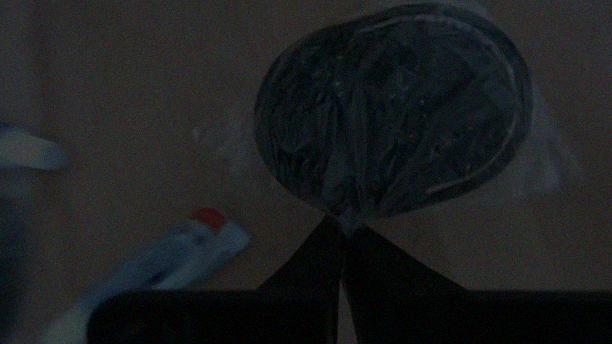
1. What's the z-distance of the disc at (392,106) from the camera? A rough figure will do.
I'd say 10 centimetres.
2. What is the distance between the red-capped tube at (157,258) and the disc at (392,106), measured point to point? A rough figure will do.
12 centimetres
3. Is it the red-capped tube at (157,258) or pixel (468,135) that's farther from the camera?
The red-capped tube at (157,258) is further away.
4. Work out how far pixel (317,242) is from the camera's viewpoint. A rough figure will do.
8 centimetres from the camera.
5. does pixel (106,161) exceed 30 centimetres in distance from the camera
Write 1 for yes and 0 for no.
0
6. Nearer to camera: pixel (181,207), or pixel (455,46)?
Pixel (455,46), by the look of it.
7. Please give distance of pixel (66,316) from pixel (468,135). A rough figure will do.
Estimated: 18 centimetres.
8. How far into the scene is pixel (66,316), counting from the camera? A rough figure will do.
Around 14 centimetres.
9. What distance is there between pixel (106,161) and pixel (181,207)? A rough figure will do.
Somewhere around 5 centimetres.
